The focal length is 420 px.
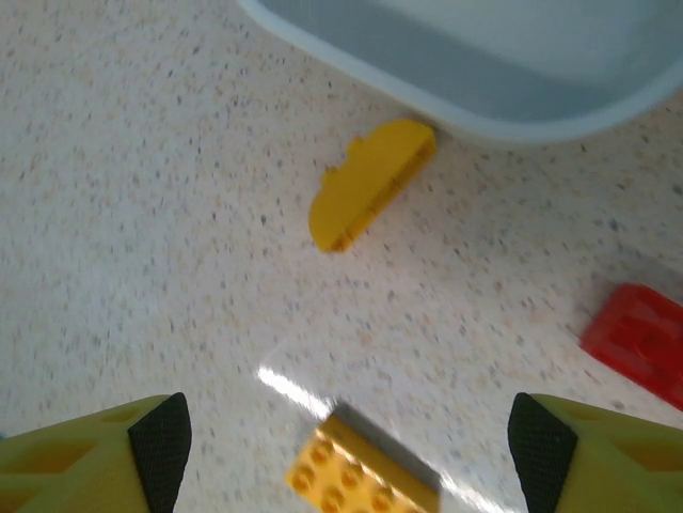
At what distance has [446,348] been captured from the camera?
18.8 cm

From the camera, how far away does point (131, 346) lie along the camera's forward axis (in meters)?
0.229

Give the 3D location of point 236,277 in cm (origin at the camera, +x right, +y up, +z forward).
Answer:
(-5.4, -0.8, 21.3)

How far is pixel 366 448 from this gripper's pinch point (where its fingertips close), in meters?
0.111

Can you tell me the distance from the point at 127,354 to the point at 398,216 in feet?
0.546

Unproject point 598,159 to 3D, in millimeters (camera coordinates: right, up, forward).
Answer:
(105, 42, 171)

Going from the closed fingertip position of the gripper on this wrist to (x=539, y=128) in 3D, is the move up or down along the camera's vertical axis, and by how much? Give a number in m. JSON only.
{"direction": "up", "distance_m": 0.071}

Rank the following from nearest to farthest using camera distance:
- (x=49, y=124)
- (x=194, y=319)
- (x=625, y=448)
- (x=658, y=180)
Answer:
(x=625, y=448)
(x=658, y=180)
(x=194, y=319)
(x=49, y=124)

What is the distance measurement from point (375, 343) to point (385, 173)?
0.262 feet

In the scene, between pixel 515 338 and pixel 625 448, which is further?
pixel 515 338

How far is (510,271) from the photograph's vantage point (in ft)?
0.592

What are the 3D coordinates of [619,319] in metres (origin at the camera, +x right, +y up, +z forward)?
(0.101, -0.021, 0.150)

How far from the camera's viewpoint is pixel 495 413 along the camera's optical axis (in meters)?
0.183

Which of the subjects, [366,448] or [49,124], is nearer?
[366,448]

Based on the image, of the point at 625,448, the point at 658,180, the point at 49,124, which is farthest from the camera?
the point at 49,124

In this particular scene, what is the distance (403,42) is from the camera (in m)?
0.186

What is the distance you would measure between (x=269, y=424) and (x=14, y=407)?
16.8cm

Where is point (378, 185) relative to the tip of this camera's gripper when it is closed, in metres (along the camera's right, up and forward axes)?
(0.012, 0.064, 0.069)

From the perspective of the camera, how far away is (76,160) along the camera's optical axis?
0.236m

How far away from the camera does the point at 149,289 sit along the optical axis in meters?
0.226

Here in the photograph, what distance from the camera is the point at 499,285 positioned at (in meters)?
0.182

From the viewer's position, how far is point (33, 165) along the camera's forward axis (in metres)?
0.244

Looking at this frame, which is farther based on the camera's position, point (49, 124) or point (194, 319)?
point (49, 124)

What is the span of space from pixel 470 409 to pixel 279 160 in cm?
14.7

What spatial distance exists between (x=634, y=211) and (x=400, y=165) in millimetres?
98

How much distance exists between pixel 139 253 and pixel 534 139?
0.201 m

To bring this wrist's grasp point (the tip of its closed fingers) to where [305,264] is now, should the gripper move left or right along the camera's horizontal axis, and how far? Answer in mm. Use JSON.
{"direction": "left", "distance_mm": 20}
